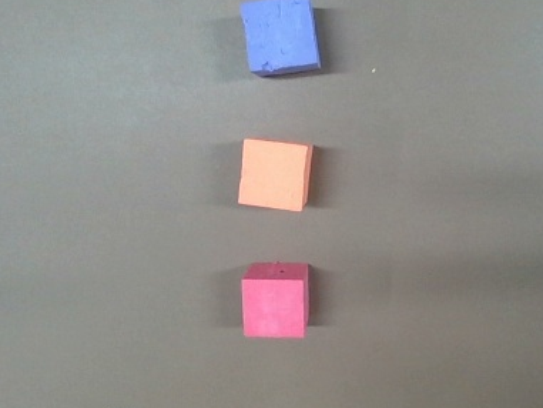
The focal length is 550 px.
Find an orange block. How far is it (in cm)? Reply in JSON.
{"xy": [275, 173], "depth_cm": 50.3}
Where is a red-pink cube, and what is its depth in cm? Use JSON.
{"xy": [275, 301], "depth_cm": 53.5}
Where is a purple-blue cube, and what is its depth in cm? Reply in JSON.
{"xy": [281, 33], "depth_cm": 48.2}
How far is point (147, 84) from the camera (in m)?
0.55
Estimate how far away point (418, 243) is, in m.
0.58
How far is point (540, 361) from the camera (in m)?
0.60
